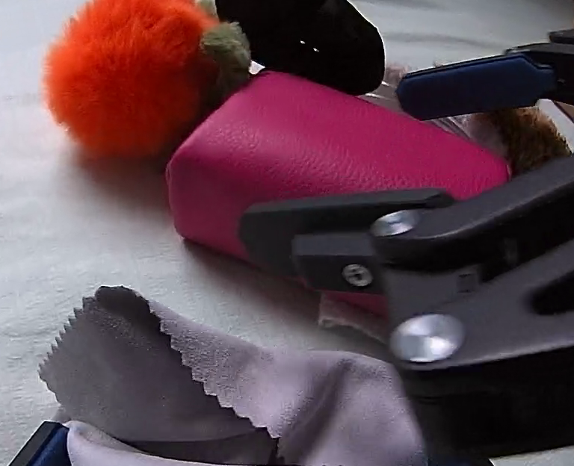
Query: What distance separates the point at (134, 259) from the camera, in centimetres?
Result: That's 14 cm.
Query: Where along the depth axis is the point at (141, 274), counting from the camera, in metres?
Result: The depth is 0.13 m.
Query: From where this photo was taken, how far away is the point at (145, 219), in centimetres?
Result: It's roughly 15 cm from the lens.
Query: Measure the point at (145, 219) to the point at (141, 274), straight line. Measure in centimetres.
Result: They're about 2 cm apart.
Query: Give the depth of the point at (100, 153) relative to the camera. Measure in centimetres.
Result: The camera is 16 cm from the point at (100, 153).
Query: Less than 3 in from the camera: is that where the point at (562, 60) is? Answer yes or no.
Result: No.
